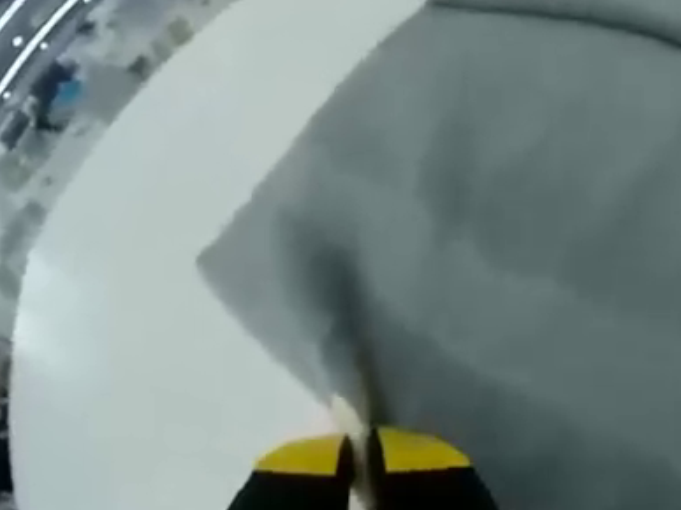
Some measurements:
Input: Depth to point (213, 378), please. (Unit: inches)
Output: It's roughly 6.2 in from the lens.
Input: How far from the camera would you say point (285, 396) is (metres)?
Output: 0.144 m or so.
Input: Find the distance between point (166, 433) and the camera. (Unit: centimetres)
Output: About 13.5 cm from the camera.
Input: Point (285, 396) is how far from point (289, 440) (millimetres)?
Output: ~21 mm
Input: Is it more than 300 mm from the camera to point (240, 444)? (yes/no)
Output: no
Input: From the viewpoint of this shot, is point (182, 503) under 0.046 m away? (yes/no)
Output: no
